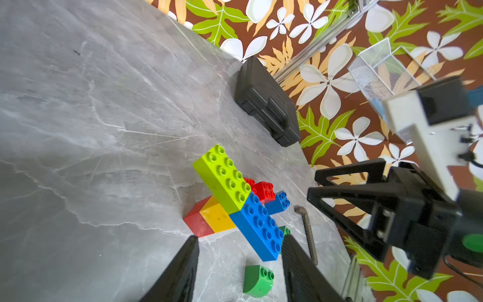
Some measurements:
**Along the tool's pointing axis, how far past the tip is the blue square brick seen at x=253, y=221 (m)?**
around 0.06 meters

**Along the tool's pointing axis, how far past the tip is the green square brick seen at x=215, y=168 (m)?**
around 0.08 meters

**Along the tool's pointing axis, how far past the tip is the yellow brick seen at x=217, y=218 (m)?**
around 0.08 meters

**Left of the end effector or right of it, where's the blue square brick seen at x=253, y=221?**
right

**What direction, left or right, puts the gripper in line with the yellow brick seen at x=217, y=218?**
left

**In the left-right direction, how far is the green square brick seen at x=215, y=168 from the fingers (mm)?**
24 millimeters left

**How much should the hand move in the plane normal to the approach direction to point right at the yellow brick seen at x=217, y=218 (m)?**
0.03 meters left; 0.06 meters down

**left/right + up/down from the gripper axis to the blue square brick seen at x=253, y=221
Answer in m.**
0.01 meters right; 0.05 meters down

